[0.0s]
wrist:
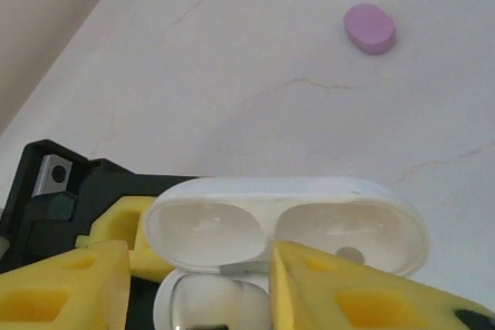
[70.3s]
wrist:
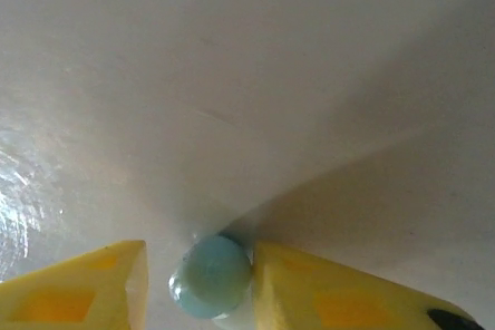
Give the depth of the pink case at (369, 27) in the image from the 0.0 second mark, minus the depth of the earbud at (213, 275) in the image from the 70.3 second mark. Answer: 37.2 centimetres.
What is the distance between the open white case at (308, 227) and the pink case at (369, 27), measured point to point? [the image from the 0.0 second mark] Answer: 41.7 centimetres.
